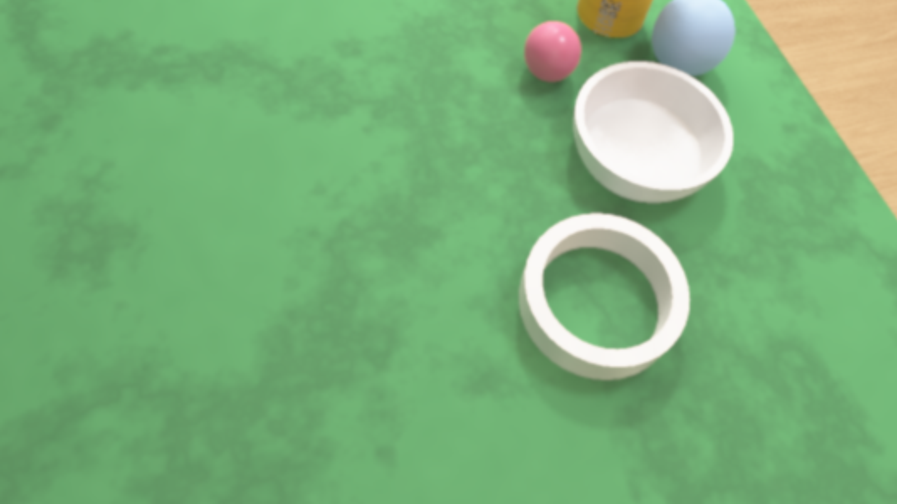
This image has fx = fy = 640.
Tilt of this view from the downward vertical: 28°
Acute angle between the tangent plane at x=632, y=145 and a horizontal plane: 0°
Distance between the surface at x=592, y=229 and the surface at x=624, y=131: 10cm
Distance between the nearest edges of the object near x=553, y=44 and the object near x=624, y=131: 2cm
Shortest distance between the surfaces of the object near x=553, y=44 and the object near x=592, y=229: 12cm
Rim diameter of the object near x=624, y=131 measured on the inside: 9cm
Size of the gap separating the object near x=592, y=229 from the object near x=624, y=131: 2cm
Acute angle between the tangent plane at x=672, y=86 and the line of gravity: 10°
